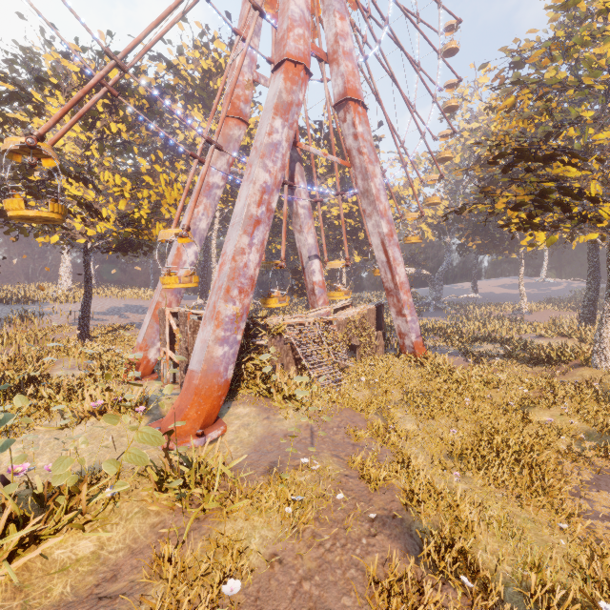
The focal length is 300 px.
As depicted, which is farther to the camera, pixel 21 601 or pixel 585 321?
pixel 585 321

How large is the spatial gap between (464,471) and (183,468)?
7.63 m

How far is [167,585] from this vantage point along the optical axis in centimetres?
494

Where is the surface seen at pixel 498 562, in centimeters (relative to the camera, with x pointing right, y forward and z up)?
(318, 503, -425)

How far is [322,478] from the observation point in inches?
302

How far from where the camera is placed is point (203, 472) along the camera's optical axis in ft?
22.9

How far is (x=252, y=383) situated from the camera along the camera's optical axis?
13.7 meters

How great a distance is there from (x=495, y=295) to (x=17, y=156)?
88798 mm

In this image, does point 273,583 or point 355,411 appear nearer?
point 273,583

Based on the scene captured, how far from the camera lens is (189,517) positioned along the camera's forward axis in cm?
641

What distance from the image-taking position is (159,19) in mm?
12508

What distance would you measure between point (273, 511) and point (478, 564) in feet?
12.7

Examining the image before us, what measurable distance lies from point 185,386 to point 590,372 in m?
19.0

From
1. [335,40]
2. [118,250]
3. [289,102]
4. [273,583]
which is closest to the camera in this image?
[273,583]

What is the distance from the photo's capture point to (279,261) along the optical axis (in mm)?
17375

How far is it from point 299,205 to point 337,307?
8089mm

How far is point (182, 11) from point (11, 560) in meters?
21.0

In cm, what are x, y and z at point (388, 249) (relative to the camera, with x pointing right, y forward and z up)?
(501, 1833, 335)

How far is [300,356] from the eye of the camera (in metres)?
15.4

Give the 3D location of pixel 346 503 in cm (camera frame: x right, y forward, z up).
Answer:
(93, 684, -446)

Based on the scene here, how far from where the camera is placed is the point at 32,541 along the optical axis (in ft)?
17.4

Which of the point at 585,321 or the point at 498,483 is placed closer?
the point at 498,483

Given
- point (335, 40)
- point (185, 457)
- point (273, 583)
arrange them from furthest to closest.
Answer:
1. point (335, 40)
2. point (185, 457)
3. point (273, 583)
